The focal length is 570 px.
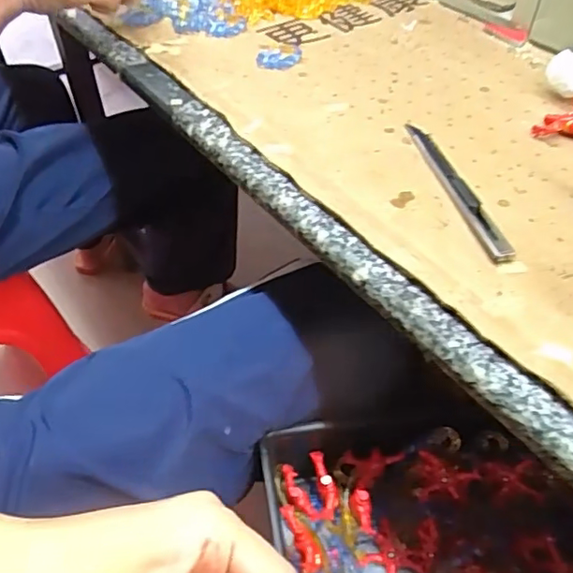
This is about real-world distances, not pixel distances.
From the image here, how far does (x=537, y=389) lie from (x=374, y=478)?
0.23m

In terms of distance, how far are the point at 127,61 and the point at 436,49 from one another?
10.56 inches

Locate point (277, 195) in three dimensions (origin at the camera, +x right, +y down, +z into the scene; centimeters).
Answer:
(-0.6, -5.9, 36.5)

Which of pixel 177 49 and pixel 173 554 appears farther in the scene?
pixel 177 49

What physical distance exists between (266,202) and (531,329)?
178mm

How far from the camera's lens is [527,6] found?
1.596 feet

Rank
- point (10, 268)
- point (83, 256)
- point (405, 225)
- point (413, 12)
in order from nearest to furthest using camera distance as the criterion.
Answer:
1. point (405, 225)
2. point (413, 12)
3. point (10, 268)
4. point (83, 256)

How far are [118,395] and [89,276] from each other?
3.400 ft

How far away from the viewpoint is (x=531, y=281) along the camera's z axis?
0.30 metres

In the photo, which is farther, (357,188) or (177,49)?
(177,49)

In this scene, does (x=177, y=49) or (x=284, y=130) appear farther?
(x=177, y=49)

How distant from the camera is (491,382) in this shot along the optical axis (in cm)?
26.9

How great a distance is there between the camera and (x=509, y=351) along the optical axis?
27.3 centimetres

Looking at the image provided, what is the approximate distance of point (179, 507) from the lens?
21.7cm

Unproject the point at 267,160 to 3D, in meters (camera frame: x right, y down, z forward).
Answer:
(-0.013, -0.085, 0.381)

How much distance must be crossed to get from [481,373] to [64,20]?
1.714ft

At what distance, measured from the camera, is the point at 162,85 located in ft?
1.53

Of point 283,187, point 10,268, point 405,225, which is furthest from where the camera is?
point 10,268

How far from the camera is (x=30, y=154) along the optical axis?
2.092 feet

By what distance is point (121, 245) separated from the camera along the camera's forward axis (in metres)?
1.32

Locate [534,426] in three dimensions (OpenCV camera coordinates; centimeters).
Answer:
(11.1, 6.3, 25.5)

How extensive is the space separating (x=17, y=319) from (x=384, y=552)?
1.784 feet

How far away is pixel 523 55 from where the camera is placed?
48.2 cm
